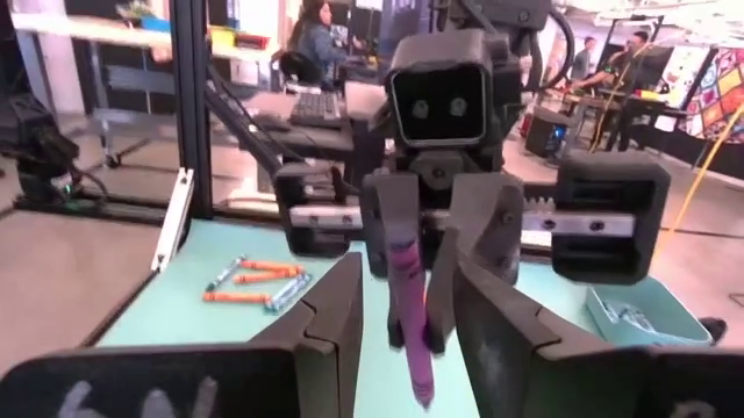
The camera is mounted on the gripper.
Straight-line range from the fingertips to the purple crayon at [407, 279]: 2.6 cm.
